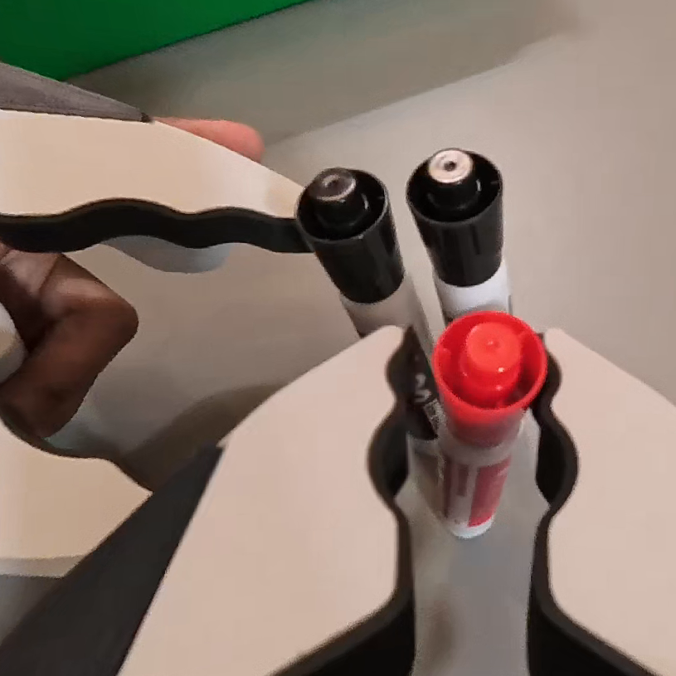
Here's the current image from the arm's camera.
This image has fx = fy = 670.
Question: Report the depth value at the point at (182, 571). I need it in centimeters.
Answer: 8.0

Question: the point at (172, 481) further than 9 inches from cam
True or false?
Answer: false

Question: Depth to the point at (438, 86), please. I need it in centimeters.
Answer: 30.9

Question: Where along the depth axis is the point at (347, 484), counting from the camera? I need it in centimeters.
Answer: 9.0

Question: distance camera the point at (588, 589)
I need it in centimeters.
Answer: 6.9

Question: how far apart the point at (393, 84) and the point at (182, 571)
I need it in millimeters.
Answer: 280

